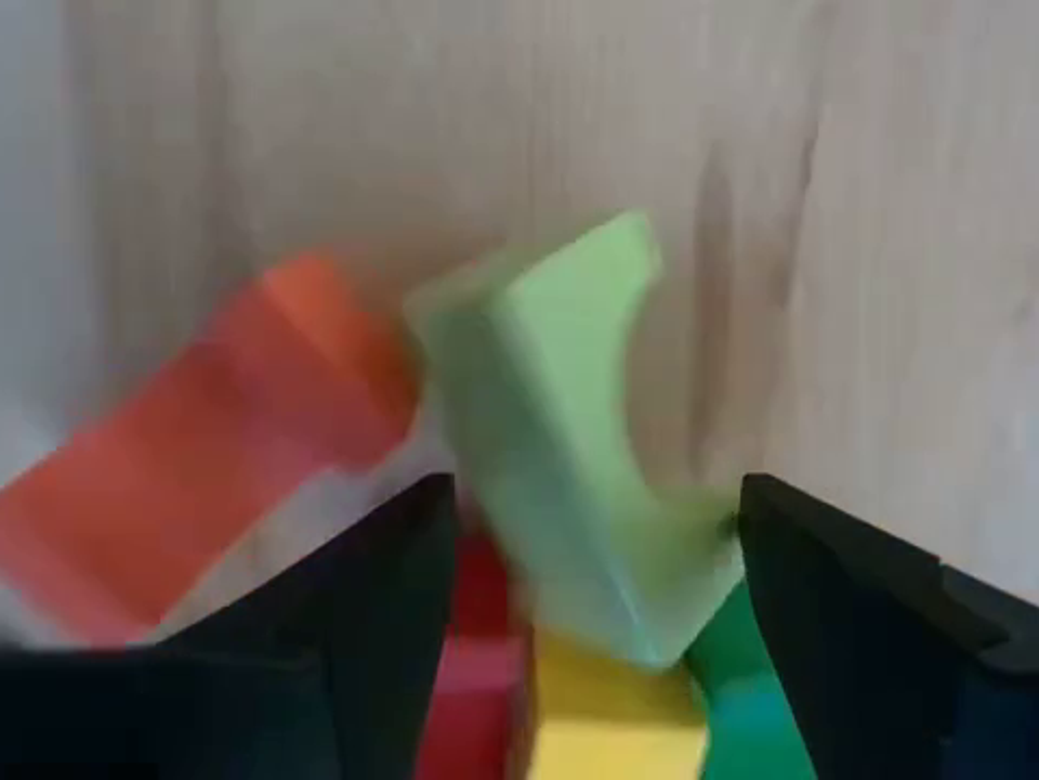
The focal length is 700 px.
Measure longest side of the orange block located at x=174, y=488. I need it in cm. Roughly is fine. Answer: It's about 7 centimeters long.
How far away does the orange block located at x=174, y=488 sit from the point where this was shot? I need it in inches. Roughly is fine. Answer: It's about 4 inches away.
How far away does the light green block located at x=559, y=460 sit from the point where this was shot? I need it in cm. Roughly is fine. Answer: I'd say 9 centimeters.
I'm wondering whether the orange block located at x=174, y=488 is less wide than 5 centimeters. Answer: yes
